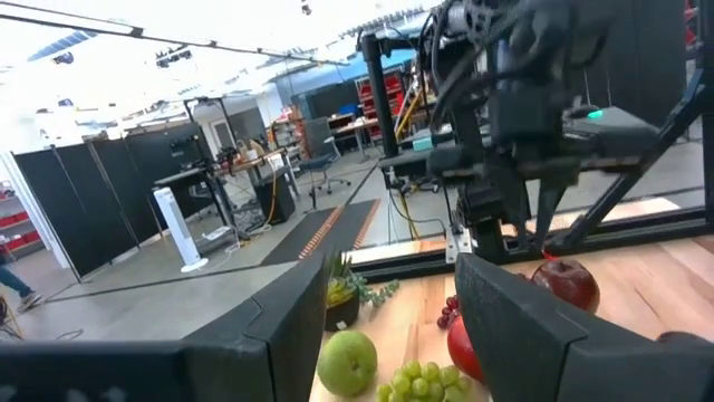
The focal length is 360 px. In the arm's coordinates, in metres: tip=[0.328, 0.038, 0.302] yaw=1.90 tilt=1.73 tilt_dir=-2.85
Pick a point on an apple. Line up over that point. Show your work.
Apple: pixel (561, 275)
Going straight down, the gripper lands: below the picture
Gap right in the picture: about 0.198 m
Gap up in the picture: about 0.324 m
Picture right, in the arm's axes = (cos(yaw), sin(yaw)) = (cos(1.90), sin(1.90)) = (-0.323, 0.946)
Picture up, in the arm's axes = (-sin(yaw), cos(yaw)) = (-0.946, -0.323)
Move = gap right * picture right + gap up * picture up = 0.198 * (-0.323, 0.946) + 0.324 * (-0.946, -0.323) = (-0.370, 0.083) m
New position = tip + move = (0.328, 0.038) + (-0.370, 0.083) = (-0.042, 0.121) m
Distance to move = sqrt((-0.370)^2 + 0.083^2) = 0.379 m
Lined up before moving (within 0.02 m)? 0.379 >= 0.02, so no
